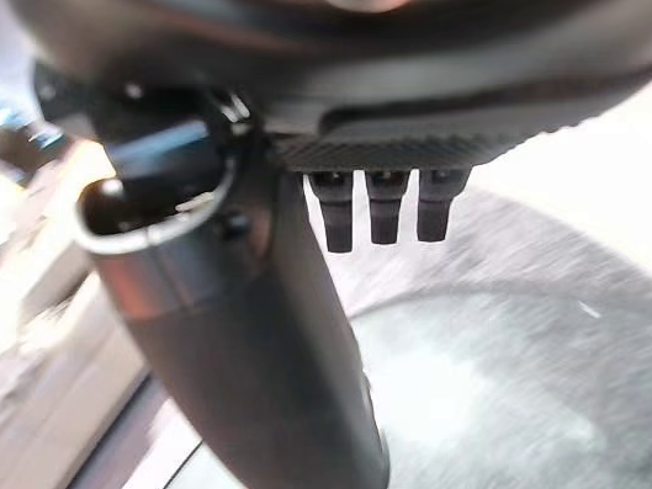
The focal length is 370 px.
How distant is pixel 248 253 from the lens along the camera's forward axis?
0.176ft

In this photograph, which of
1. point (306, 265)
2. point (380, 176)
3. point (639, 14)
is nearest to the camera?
point (639, 14)

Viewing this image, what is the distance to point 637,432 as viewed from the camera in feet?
0.910

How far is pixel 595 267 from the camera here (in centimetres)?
37.1

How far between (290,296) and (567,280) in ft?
1.390

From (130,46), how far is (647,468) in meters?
0.402

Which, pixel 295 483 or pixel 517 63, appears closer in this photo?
pixel 517 63

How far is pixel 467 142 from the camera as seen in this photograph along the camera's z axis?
0.064m

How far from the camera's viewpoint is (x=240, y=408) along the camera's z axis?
0.199ft

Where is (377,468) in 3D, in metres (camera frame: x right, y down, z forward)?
(0.012, 0.053, 0.084)

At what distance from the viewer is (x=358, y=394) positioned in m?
0.077

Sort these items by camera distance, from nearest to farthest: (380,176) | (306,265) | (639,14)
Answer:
1. (639,14)
2. (306,265)
3. (380,176)

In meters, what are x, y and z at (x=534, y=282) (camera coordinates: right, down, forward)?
(0.241, 0.044, 0.412)

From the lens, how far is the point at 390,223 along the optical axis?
155 millimetres

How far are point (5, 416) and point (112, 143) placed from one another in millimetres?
1082

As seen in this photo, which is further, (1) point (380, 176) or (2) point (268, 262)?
(1) point (380, 176)

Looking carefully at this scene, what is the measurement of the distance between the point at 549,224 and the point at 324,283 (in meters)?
0.459

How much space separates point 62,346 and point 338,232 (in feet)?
3.162

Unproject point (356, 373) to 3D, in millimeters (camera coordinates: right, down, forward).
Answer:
(7, 28, 78)

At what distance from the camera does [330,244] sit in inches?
6.33

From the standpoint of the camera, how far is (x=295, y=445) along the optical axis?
6.7 cm

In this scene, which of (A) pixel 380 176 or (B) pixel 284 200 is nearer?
(B) pixel 284 200

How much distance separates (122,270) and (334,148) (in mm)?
37
